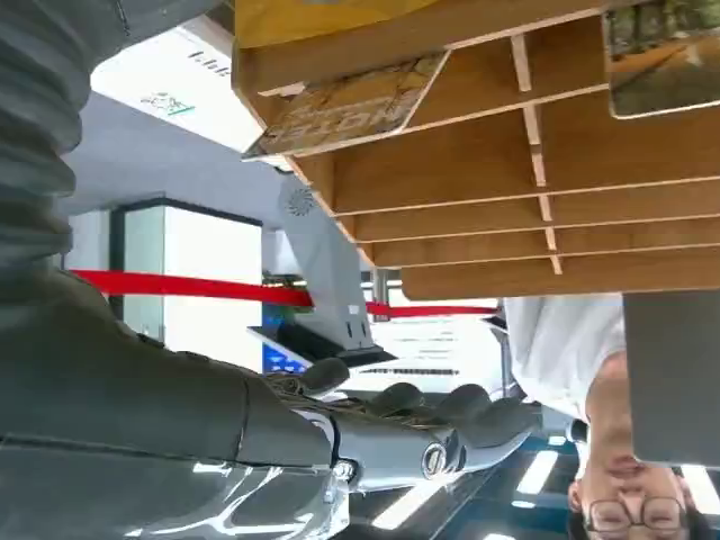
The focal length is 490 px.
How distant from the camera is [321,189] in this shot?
0.24m

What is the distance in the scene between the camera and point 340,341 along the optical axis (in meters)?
1.49

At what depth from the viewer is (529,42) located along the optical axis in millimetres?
165

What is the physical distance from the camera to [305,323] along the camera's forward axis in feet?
5.14

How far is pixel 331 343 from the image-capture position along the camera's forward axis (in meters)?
1.51

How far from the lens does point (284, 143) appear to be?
0.476 ft

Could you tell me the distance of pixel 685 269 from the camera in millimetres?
240

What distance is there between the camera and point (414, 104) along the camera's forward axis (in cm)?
13.1
